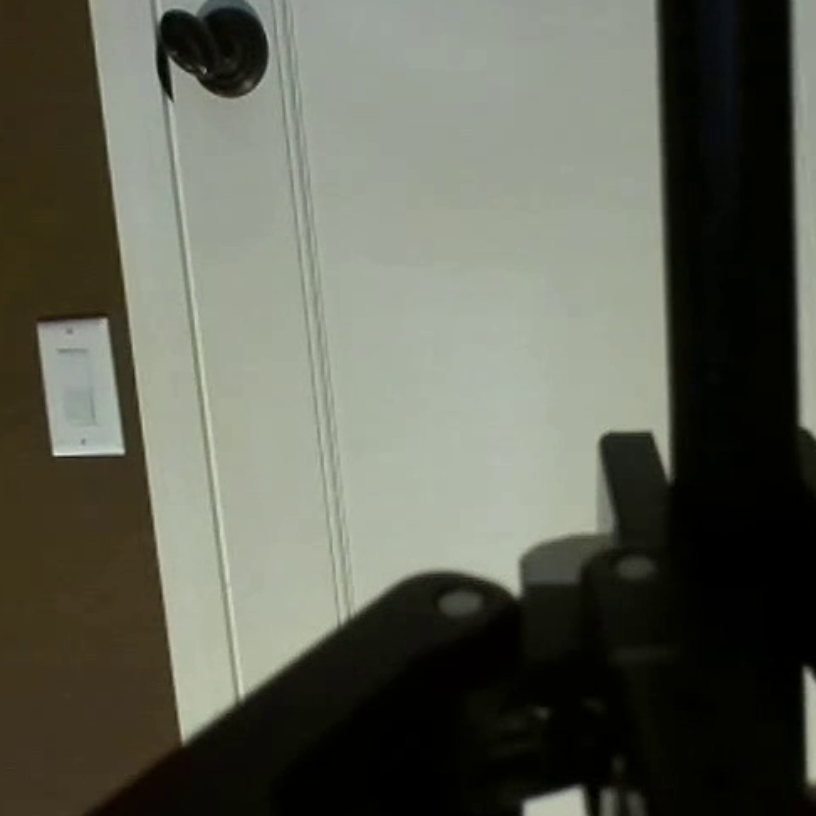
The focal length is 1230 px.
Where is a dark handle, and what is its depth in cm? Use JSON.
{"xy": [214, 44], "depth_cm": 93.2}
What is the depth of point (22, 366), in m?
1.066
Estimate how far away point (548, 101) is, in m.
0.865
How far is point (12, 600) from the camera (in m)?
1.105
